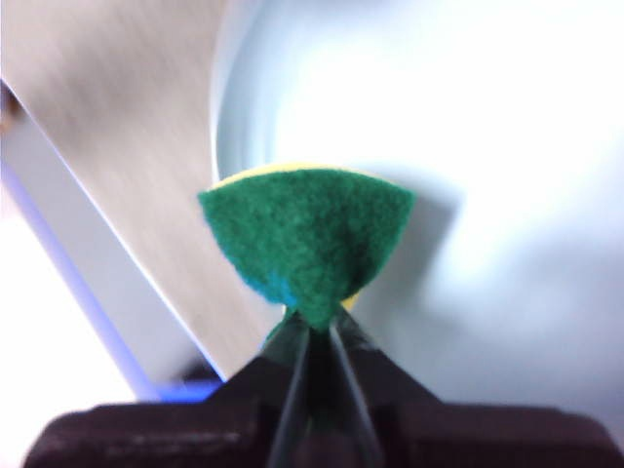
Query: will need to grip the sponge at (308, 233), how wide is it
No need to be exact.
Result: Close to 0.05 meters.
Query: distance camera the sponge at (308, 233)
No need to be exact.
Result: Roughly 0.13 meters.
